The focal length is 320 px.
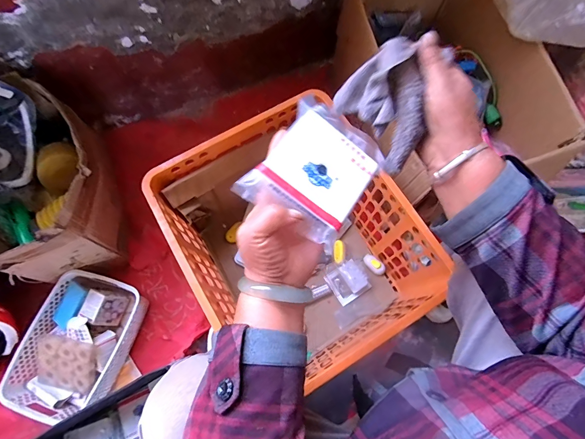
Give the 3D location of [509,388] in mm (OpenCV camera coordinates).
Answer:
(174, 136, 246)

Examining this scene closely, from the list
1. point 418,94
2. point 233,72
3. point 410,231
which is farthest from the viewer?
point 233,72

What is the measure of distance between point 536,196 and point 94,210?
74.2 cm

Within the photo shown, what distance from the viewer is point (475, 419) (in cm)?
23.2

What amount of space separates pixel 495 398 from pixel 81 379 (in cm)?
79.5

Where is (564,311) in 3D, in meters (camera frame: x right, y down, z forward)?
(0.247, 0.083, 0.279)

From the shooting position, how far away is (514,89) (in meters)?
0.739

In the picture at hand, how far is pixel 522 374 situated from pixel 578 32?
0.657m

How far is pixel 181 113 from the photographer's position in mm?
989

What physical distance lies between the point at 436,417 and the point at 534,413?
2.71 inches

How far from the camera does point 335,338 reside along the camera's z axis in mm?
729

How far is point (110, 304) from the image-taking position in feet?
2.377

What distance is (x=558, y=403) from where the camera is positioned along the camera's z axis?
207 mm

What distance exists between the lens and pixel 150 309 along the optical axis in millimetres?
798

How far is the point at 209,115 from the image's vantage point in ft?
3.174

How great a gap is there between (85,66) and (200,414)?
0.808 meters

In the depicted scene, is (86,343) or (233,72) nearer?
(86,343)

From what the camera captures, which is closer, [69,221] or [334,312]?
[69,221]

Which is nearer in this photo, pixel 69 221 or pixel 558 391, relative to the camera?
pixel 558 391

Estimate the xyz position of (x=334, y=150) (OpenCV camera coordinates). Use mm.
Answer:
(42, -67, 316)

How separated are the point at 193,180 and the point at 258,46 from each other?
525 mm

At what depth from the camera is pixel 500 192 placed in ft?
0.948

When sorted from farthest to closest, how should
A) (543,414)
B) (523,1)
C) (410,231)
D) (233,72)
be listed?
(233,72) > (523,1) > (410,231) > (543,414)
